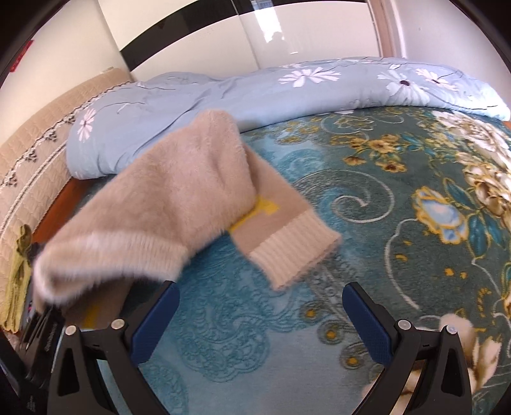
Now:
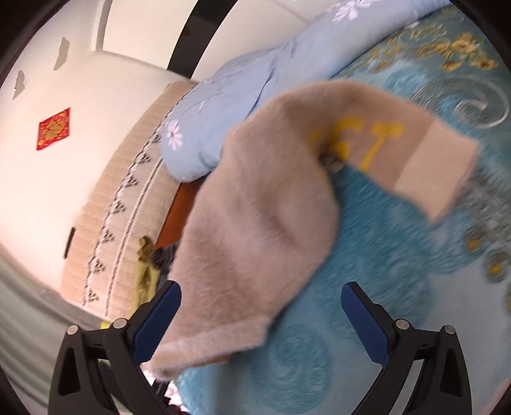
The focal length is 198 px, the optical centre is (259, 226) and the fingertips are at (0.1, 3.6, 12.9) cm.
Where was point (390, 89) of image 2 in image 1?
[285, 164]
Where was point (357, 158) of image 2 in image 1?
[226, 220]
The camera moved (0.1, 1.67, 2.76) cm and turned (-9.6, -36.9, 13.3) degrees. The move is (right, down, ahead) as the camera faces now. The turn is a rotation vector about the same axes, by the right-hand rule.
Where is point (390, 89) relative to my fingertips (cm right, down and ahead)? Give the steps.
Match in image 1: (285, 164)
Lens distortion: too large to triangulate
Depth ≈ 15.8 cm
Right of the camera ≈ 16.0 cm
Down from the camera ≈ -16.9 cm
From the fingertips = (right, down, depth) − fingertips = (16.0, -16.9, 15.8) − (0.1, 3.6, 12.9) = (15.9, -20.5, 2.9) cm
Is that point where the fingertips would close? no
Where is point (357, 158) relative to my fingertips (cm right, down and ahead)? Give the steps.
Match in image 1: (226, 220)
Lens distortion: too large to triangulate
Depth ≈ 17.6 cm
Right of the camera ≈ 9.9 cm
Down from the camera ≈ -7.0 cm
From the fingertips = (right, down, depth) − fingertips = (9.9, -7.0, 17.6) − (0.1, 3.6, 12.9) = (9.8, -10.6, 4.7) cm
Is that point where the fingertips would close? no
